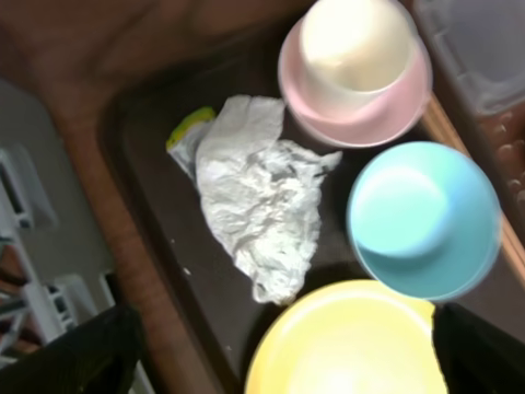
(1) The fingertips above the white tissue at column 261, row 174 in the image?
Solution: No.
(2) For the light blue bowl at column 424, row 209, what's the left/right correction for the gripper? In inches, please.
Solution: Approximately 4.9 inches right.
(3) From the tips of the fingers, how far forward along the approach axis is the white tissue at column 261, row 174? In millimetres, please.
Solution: Around 192 millimetres to go.
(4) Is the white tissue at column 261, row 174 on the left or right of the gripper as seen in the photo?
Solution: Left, that's it.
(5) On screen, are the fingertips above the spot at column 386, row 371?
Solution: Yes.
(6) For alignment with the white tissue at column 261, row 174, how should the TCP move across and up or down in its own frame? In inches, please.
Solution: It's 0.7 inches left and 1.4 inches down in the gripper's frame.
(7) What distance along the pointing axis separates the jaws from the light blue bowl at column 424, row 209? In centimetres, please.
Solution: It's 20.7 centimetres.
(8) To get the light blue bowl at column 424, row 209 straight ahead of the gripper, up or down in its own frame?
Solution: You'd move down.
